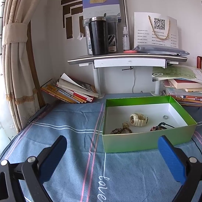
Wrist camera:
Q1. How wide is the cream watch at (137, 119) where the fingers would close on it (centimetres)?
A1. The cream watch at (137, 119) is roughly 6.6 centimetres across.

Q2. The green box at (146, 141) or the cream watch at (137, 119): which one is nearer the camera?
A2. Of the green box at (146, 141) and the cream watch at (137, 119), the lower depth value goes to the green box.

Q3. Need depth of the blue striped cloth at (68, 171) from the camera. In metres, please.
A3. The camera sees the blue striped cloth at (68, 171) at a depth of 0.242 metres.

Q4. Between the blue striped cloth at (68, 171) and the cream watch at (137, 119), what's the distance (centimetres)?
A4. The estimated distance from the cream watch at (137, 119) to the blue striped cloth at (68, 171) is 26.8 centimetres.

